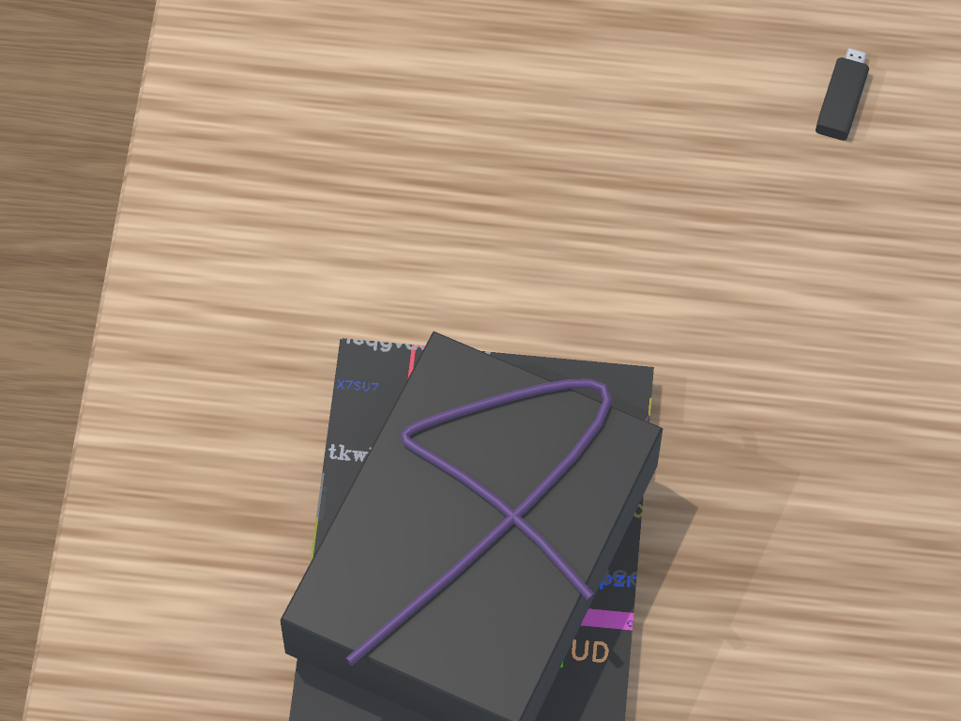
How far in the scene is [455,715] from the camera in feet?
3.533

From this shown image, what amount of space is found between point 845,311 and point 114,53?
100.7 cm

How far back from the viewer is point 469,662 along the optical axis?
106.5 cm

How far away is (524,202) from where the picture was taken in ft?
3.947

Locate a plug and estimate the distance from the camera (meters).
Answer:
(843,95), 1.217 meters

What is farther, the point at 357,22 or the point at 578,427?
the point at 357,22

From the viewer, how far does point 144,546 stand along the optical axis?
1.136 meters

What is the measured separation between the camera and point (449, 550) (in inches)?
42.67

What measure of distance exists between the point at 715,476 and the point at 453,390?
11.4 cm

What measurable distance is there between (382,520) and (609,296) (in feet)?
0.511

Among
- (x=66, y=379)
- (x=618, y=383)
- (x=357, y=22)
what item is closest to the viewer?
(x=618, y=383)

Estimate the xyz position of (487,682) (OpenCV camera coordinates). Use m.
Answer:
(0.003, 0.116, 1.062)

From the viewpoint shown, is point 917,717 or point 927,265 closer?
point 917,717

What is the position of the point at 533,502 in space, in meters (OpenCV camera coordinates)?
(0.020, 0.053, 1.089)

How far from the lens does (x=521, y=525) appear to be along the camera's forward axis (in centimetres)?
108.5

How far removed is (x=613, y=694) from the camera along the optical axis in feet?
3.605

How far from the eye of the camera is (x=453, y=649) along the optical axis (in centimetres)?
106.7

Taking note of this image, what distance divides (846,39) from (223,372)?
0.299m
